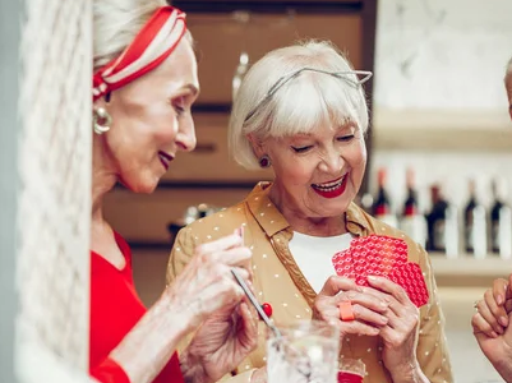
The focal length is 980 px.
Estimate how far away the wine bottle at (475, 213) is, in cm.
442.6
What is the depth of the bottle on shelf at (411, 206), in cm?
436.3
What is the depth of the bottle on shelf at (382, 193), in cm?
445.7
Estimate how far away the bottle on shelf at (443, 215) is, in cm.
439.1
